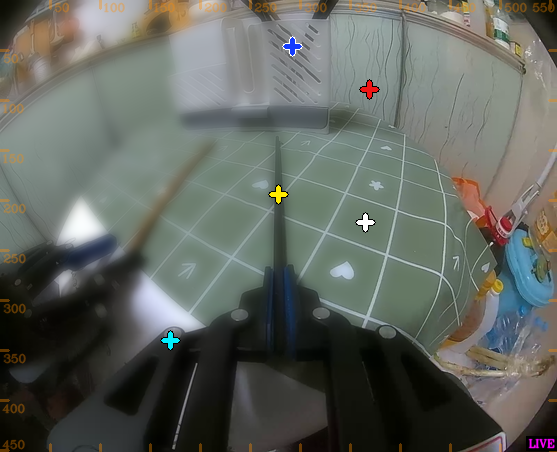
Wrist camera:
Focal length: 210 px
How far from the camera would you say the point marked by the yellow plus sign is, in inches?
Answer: 7.2 in.
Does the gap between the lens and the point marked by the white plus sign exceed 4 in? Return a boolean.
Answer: True
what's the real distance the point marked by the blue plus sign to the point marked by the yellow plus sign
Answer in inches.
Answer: 7.4 in.
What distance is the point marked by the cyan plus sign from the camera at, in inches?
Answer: 2.4 in.
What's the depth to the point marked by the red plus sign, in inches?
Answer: 20.9 in.
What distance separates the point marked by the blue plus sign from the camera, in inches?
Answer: 7.5 in.
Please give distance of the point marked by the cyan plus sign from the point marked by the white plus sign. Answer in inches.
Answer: 5.9 in.
